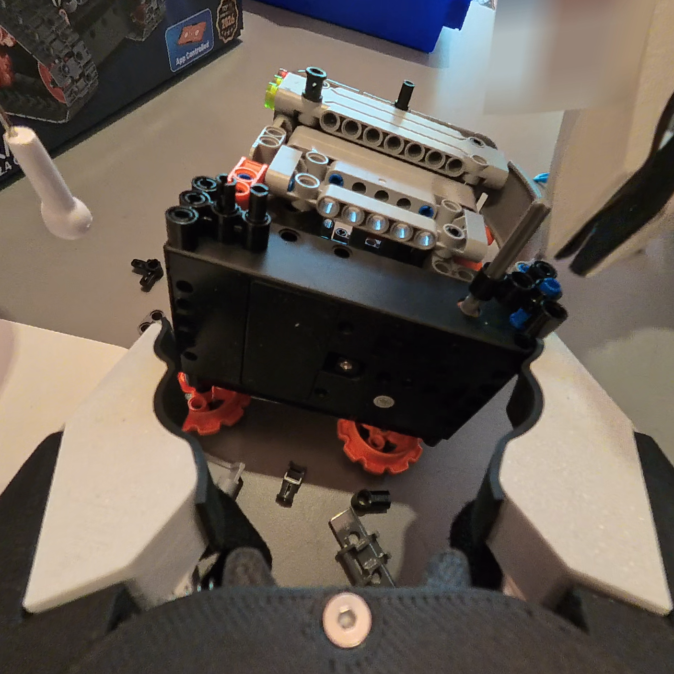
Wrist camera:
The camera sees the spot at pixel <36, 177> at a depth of nine centimetres.
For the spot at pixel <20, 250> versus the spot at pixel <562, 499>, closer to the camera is the spot at pixel <562, 499>.
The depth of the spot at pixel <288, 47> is thirty-six centimetres.
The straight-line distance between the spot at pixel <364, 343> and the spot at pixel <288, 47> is thirty-six centimetres.
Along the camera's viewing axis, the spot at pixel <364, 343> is eleven centimetres out.
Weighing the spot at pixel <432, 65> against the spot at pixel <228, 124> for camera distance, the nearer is the spot at pixel <228, 124>.
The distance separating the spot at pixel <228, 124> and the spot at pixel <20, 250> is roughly sixteen centimetres.
